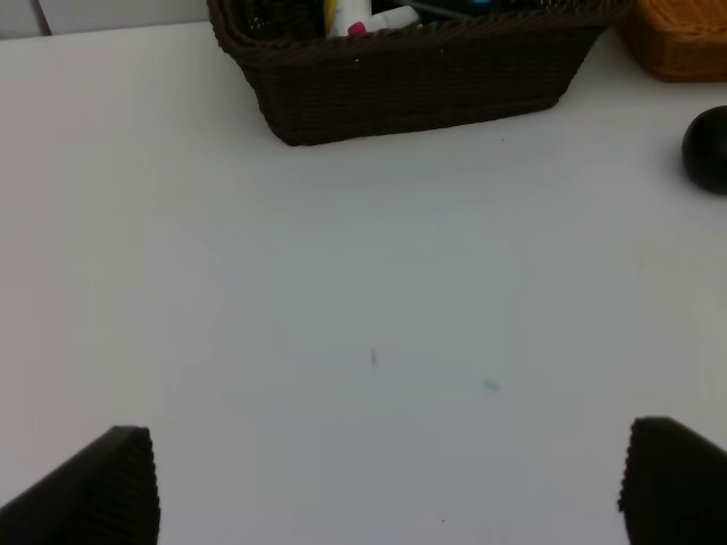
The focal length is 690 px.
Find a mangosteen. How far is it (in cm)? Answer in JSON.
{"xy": [707, 151], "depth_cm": 49.7}
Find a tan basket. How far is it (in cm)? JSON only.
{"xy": [682, 39], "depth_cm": 55.1}
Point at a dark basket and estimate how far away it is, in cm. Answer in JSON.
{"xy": [420, 68], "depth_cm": 49.4}
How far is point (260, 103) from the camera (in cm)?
51.2
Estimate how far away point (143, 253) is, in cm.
47.2
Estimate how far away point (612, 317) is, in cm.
45.4
